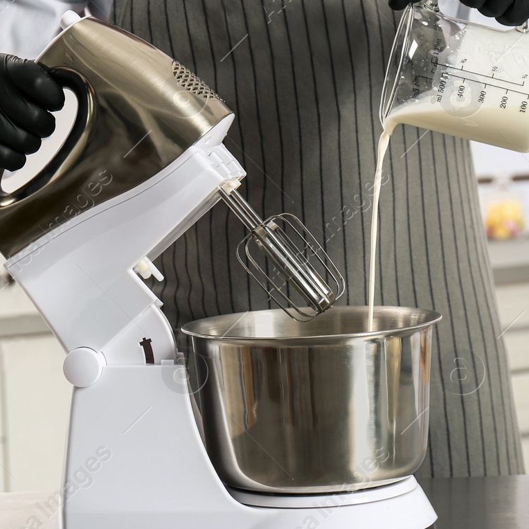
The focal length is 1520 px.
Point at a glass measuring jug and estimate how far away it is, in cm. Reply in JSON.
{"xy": [469, 79], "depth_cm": 125.1}
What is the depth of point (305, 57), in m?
1.441
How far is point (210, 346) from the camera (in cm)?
115.0
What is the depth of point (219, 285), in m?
1.434
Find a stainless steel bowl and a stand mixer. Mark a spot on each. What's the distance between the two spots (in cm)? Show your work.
Stainless steel bowl: at (312, 395), depth ≈ 112.3 cm
Stand mixer: at (129, 332), depth ≈ 118.2 cm
Offset in the image plane ≈ 15.0 cm
Depth offset = 118.2 - 112.3 = 5.9 cm
Total distance = √(offset in the image plane² + depth offset²) = √(15.0² + 5.9²) = 16.1 cm
